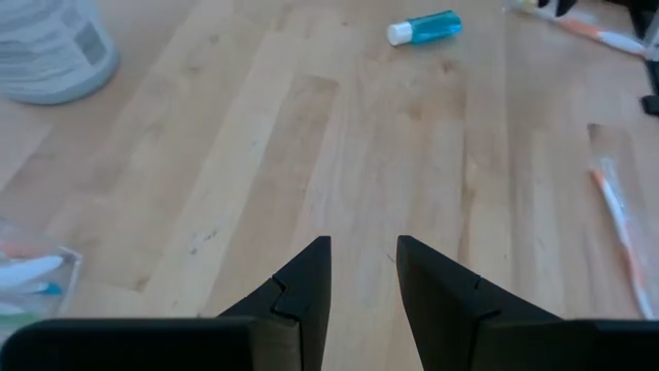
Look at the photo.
What's the image-vertical offset of the white canister from the gripper's line in the wrist camera?
=> up 6.9 cm
You're trying to reach the white canister. Move left or right?
=> left
How far must the end effector move forward until its tips are level with the white canister?
=> about 18.8 cm
